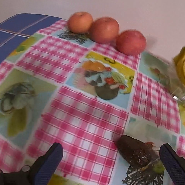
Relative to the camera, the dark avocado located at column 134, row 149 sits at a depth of 134 mm.
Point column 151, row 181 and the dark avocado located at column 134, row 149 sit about 74 mm from each other.
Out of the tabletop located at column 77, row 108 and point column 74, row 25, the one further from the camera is point column 74, row 25.
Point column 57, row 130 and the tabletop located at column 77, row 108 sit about 46 mm from each other.
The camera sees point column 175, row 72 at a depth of 218 mm.
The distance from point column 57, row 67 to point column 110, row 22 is 171 mm.
